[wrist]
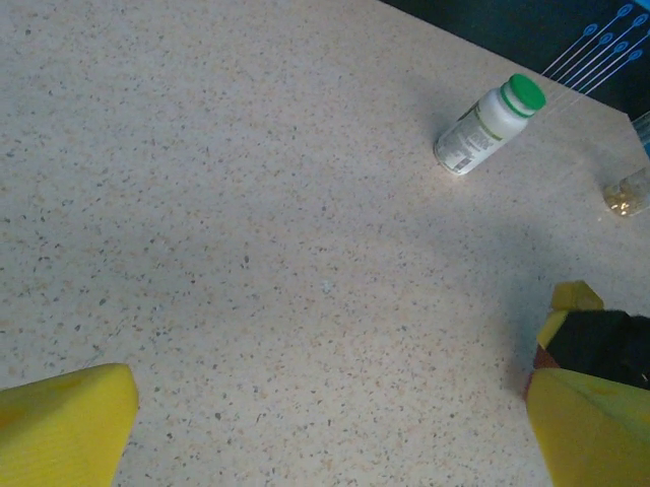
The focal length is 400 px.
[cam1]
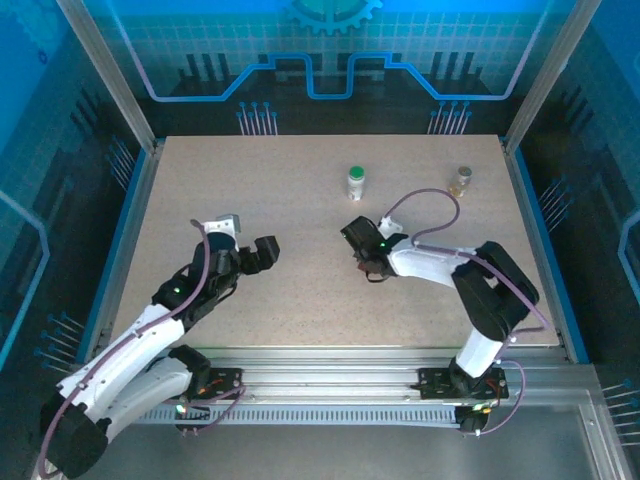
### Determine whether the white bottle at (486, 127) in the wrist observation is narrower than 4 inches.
yes

